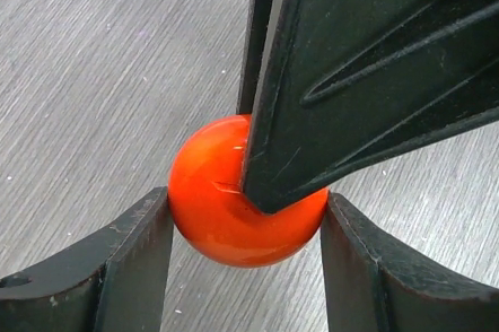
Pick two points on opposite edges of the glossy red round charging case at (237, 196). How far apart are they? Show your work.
Physical span: about 4.7 cm
Endpoints: (183, 145), (296, 251)
Span in the image = sqrt((296 - 183)^2 + (251 - 145)^2) = 155 px
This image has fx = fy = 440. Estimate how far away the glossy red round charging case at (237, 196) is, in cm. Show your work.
Depth = focal length * physical span / span in the image = 440 * 4.7 / 155 = 13.3 cm
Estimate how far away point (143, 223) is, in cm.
11.0
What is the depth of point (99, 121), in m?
0.278
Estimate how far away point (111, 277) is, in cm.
8.2
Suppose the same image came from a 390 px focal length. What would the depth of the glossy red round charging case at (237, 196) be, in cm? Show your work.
Depth = focal length * physical span / span in the image = 390 * 4.7 / 155 = 11.8 cm
